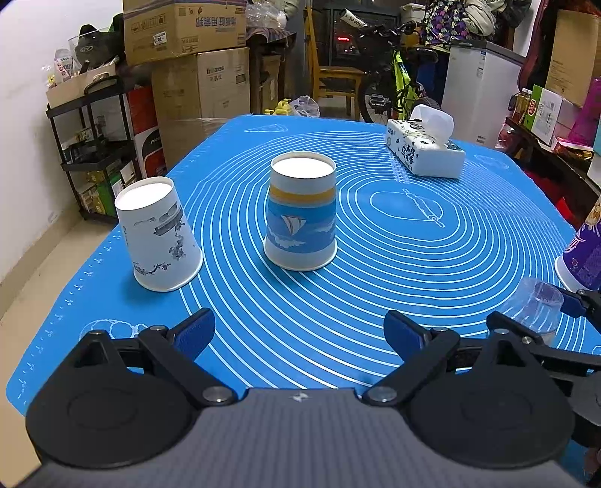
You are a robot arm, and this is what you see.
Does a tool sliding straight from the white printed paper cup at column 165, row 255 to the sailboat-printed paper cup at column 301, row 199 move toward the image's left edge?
no
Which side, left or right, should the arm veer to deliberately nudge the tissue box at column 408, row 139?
right
